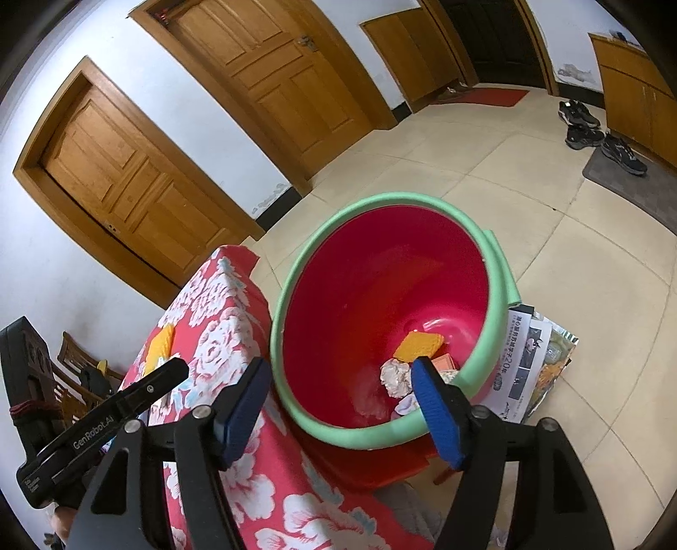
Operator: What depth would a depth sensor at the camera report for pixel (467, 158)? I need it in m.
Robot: about 1.05 m
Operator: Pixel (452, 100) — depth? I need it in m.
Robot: about 1.49 m
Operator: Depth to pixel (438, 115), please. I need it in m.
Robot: about 1.46 m
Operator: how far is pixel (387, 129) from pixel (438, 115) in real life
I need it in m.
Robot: about 0.43 m
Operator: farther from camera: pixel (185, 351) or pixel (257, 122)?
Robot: pixel (257, 122)
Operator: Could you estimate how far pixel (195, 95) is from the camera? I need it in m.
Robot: about 1.03 m
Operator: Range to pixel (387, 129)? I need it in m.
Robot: about 1.73 m
